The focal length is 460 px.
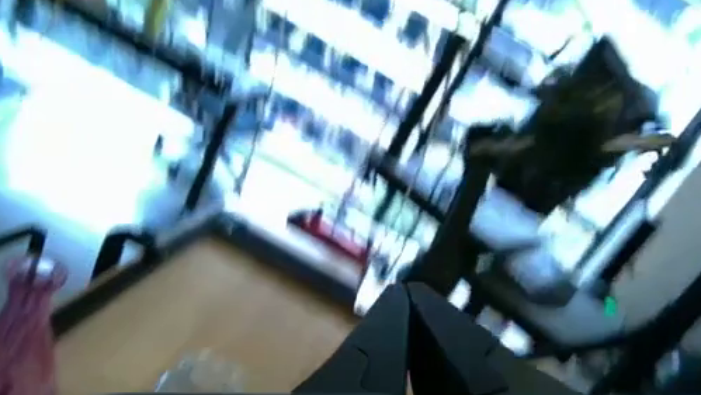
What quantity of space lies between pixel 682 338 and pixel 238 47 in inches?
108.44

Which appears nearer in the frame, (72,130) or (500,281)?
(500,281)

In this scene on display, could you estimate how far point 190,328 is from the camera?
56.9 centimetres

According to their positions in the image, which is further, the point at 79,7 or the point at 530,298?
the point at 79,7

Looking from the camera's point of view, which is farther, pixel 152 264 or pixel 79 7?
pixel 79 7

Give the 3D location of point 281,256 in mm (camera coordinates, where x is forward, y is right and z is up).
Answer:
(810, -122, -106)

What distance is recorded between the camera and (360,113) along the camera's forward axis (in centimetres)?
311.4

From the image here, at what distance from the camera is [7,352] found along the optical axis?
0.287 meters

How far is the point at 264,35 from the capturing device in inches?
118.32

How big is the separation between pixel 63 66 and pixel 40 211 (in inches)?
68.32

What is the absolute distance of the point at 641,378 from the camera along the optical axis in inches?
27.98

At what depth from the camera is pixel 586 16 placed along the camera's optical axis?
2.644m

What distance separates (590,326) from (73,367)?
1.143 meters

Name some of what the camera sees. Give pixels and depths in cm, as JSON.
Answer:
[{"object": "pink vase", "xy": [6, 352], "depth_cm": 28.7}]

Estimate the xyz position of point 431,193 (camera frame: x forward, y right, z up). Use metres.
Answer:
(1.173, 0.210, 0.010)

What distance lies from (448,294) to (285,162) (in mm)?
2639

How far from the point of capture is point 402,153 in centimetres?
131.8

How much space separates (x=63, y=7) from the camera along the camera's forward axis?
1866mm
